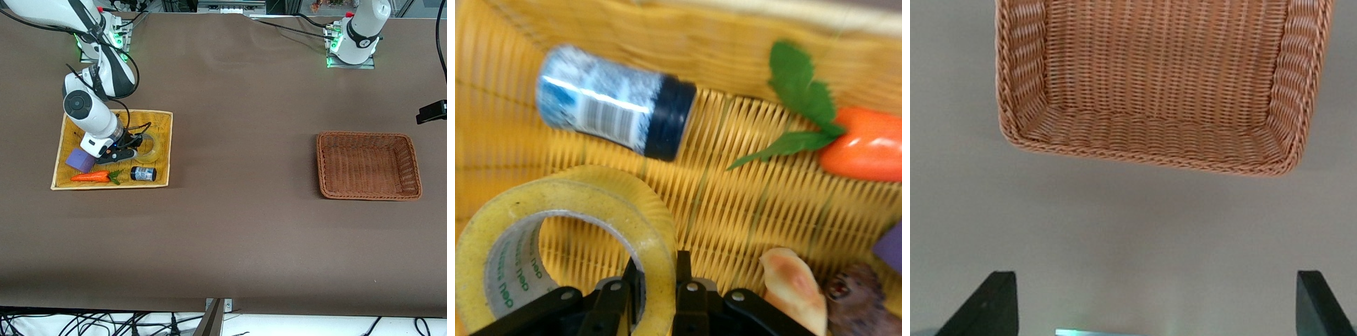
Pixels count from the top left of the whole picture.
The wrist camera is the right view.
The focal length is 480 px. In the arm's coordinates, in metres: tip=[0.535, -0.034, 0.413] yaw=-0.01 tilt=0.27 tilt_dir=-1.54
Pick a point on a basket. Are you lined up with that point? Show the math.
Basket: pixel (1160, 66)
Going straight down, the gripper lands at: (1173, 30)
Gap right in the image ≈ -0.018 m
Gap up in the image ≈ -0.042 m
Image right, in the arm's axes = (cos(yaw), sin(yaw)) = (cos(-0.01), sin(-0.01)) = (1.000, -0.010)
Image up, in the arm's axes = (-sin(yaw), cos(yaw)) = (0.010, 1.000)
Move = gap right × image right + gap up × image up = -0.018 × (1.000, -0.010) + (-0.042) × (0.010, 1.000) = (-0.018, -0.042) m
Goal = tip + move = (0.535, -0.034) + (-0.018, -0.042) = (0.517, -0.076) m
Length of the move = √((-0.018)² + (-0.042)²) = 0.046 m
Lined up (within 0.02 m)? 0.046 ≥ 0.02, so no
